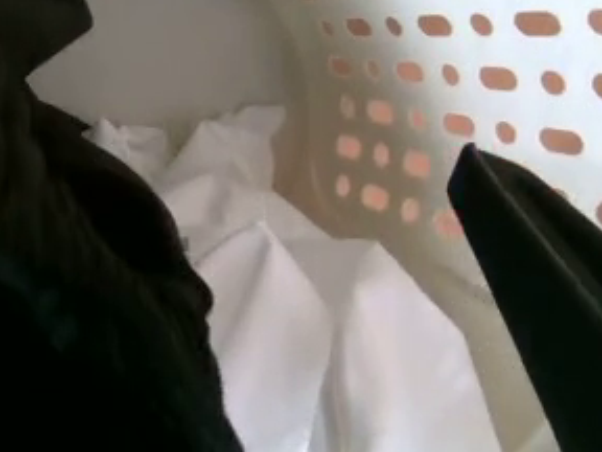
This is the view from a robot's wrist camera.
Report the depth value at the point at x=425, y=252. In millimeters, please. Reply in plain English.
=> Relative to the camera, the point at x=425, y=252 sits at a depth of 473 mm.
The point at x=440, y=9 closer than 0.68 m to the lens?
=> Yes
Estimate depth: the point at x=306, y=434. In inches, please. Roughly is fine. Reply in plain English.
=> In this image, the depth of the point at x=306, y=434 is roughly 10 in.
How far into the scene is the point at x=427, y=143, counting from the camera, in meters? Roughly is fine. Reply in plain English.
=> The distance from the camera to the point at x=427, y=143 is 0.47 m.
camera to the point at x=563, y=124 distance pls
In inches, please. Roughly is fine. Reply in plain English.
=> From where the picture was taken, the point at x=563, y=124 is about 16 in away.
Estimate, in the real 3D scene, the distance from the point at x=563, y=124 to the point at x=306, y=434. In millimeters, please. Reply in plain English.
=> Taking depth into account, the point at x=563, y=124 and the point at x=306, y=434 are 234 mm apart.
